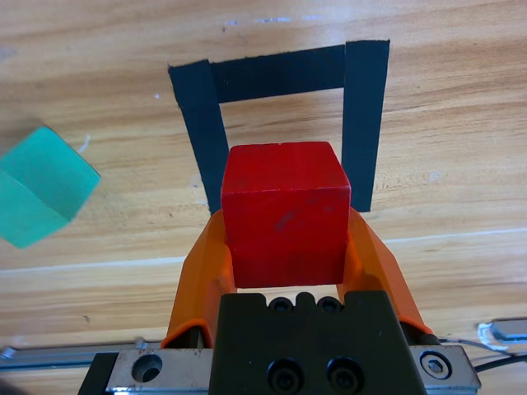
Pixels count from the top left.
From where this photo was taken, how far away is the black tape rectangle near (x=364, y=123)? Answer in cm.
16.9 cm

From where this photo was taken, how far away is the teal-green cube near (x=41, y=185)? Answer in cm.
15.3 cm

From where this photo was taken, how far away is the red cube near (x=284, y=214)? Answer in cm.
10.4 cm

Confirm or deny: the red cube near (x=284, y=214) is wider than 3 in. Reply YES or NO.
NO

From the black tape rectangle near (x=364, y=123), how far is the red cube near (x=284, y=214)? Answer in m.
0.092 m

